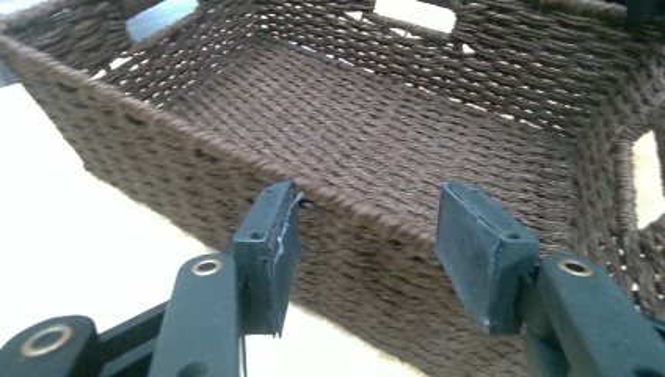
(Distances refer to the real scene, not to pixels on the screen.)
The straight-line distance between the spot at (450, 233) and the spot at (173, 101) is 32.2 centimeters.
The camera depth at the spot at (331, 197) is 13.8 centimeters.
In camera coordinates, the spot at (66, 123) has a depth of 23.8 centimeters.
In camera coordinates, the spot at (447, 330) has a depth of 16.0 centimeters.
The spot at (173, 101) is at a depth of 33.4 centimeters.
The spot at (513, 62) appears at a camera distance of 31.8 centimeters.
